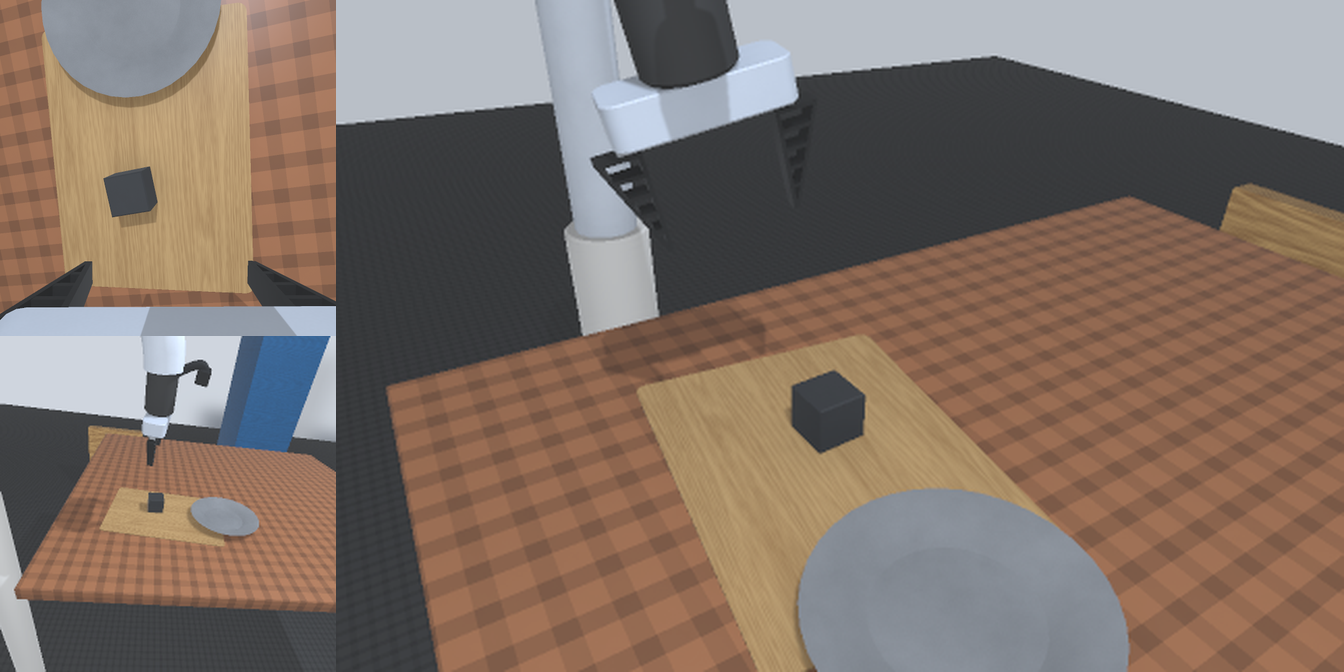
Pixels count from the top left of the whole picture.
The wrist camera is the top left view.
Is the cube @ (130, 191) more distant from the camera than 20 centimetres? Yes
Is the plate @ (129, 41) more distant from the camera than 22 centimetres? Yes
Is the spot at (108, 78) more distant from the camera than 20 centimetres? Yes
